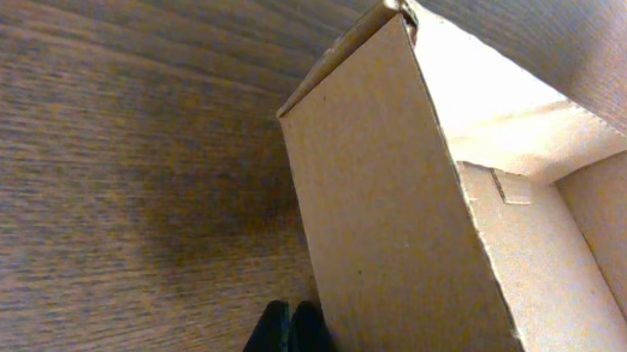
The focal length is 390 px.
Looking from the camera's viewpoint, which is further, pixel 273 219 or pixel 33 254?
pixel 273 219

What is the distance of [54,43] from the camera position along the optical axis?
0.08 m

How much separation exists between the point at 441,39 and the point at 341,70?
0.02 meters

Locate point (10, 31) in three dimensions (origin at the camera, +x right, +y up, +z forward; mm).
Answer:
(-61, 29, 76)

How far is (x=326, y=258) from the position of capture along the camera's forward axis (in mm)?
87

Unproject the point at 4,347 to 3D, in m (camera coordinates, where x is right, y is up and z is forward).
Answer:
(-0.072, -0.040, 0.087)

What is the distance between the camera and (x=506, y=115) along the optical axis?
0.425 ft

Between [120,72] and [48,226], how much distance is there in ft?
0.13

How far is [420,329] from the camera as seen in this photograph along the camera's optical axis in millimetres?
70

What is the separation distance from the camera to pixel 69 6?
0.08 m

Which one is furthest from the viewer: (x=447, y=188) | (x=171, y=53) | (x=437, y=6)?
(x=437, y=6)

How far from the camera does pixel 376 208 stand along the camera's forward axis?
0.254ft

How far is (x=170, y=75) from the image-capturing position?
0.10 m

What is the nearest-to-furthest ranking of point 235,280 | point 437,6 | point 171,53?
1. point 171,53
2. point 235,280
3. point 437,6

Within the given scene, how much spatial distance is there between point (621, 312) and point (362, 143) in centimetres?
22.8

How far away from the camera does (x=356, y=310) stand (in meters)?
0.08

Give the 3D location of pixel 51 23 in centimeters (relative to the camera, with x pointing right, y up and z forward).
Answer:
(-5.5, 3.2, 7.9)

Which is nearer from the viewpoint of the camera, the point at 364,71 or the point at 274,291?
the point at 364,71

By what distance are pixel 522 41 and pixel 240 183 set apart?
0.17m

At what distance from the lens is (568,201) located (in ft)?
0.75

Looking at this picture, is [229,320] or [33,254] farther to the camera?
[229,320]

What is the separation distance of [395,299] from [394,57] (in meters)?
0.05
